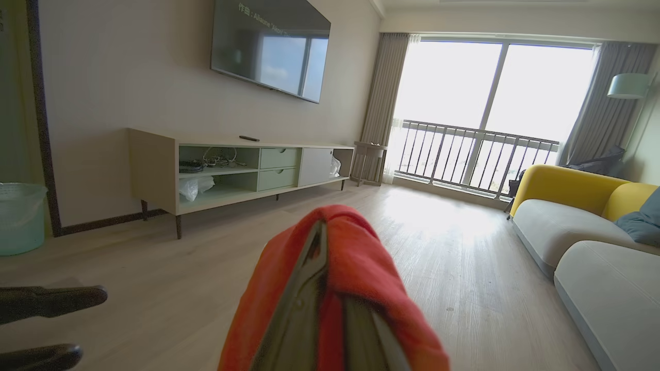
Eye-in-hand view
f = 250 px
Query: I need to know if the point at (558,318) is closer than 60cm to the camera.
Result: No
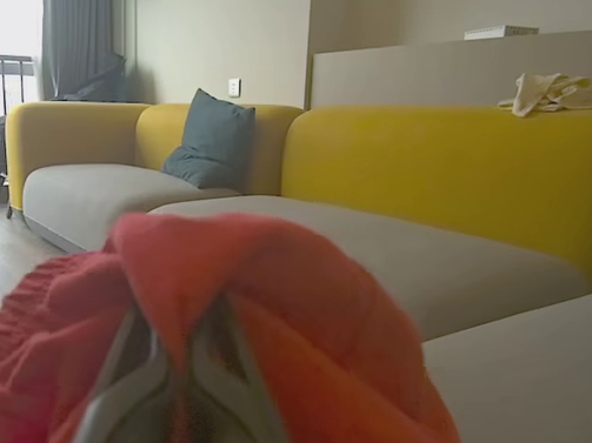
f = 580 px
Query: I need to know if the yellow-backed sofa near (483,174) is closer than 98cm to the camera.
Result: No
